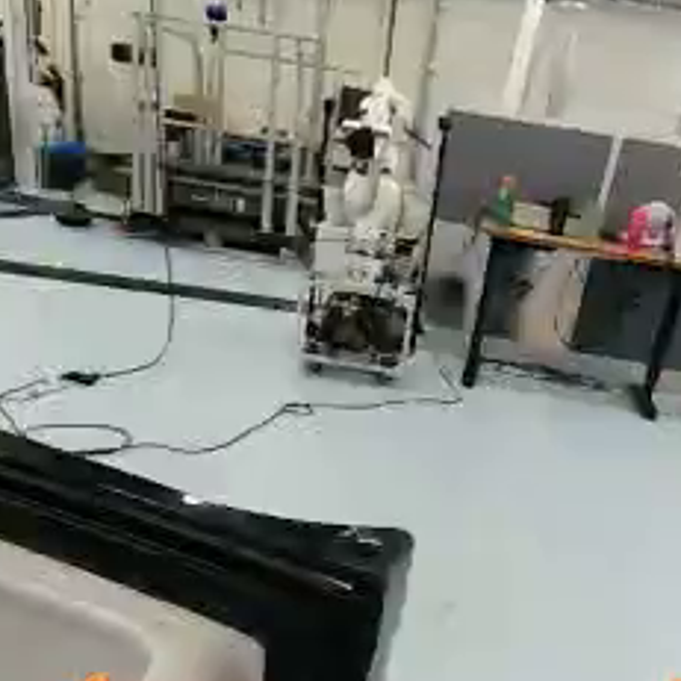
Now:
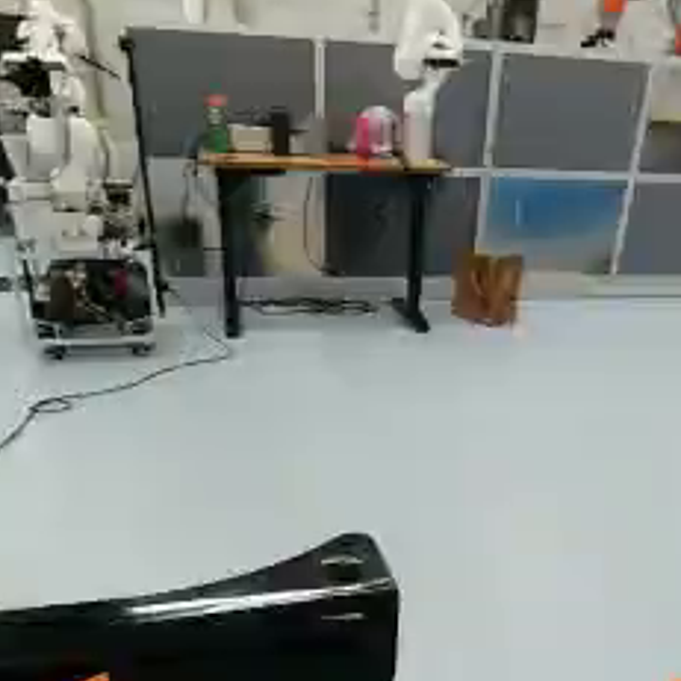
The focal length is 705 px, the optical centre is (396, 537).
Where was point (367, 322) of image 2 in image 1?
[597, 399]
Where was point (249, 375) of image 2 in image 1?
[471, 420]
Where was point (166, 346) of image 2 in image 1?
[407, 381]
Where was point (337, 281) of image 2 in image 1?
[578, 356]
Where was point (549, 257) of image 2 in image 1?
out of view
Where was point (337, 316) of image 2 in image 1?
[570, 388]
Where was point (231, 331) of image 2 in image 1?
[467, 381]
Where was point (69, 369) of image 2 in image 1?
[320, 383]
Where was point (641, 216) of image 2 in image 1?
out of view
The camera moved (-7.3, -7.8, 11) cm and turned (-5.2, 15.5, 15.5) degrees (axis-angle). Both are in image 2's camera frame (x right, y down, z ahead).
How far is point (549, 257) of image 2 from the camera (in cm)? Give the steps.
In image 1: out of view, so can't triangulate
Depth ≈ 394.4 cm
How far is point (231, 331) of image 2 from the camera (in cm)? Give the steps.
In image 1: (467, 381)
Lens distortion: small
With the camera's turn undone = (467, 381) rotated by (5.2, -15.5, -15.5) degrees = (221, 322)
Parallax in x = 221 - 231 = -10 px
Pixels from centre = 221 - 396 = -175 px
Depth = (focal length × move right - pixels from centre × move ahead) / parallax = (705 × (-7.3) - (-175) × 11) / (-10) = (-5146.5 - (-1925)) / (-10) = -3221.5 / (-10) = 322.1 cm
